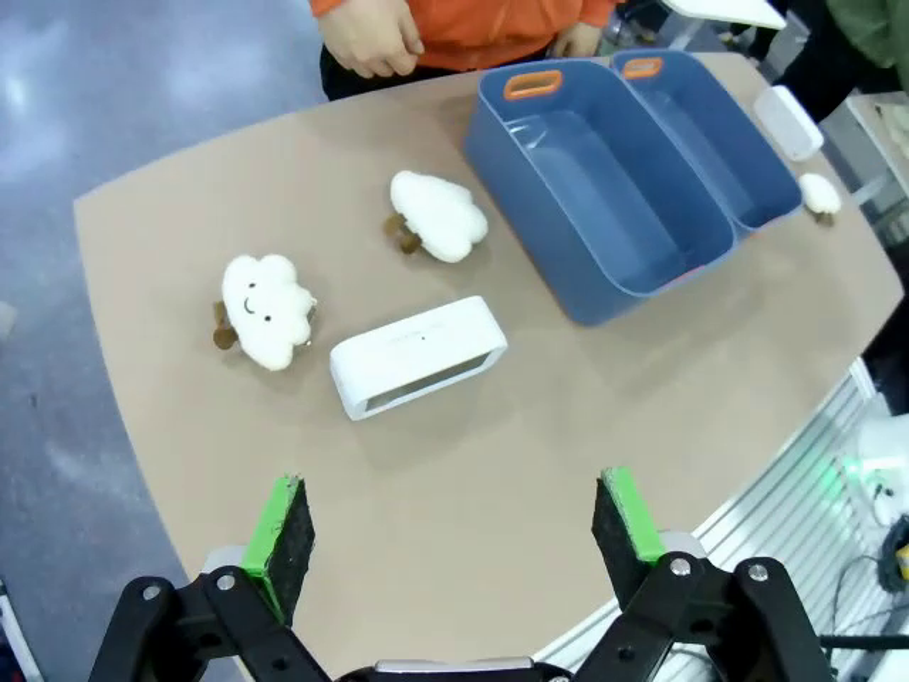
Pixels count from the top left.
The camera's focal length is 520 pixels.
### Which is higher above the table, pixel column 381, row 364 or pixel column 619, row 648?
pixel column 619, row 648

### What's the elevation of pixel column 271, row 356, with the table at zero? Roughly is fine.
31 mm

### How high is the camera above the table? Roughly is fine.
431 mm

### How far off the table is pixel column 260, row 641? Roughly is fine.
336 mm

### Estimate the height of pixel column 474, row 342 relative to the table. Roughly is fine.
71 mm

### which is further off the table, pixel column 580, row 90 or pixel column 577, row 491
pixel column 580, row 90

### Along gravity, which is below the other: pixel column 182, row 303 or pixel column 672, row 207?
pixel column 182, row 303

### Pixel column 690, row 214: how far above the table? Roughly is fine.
56 mm

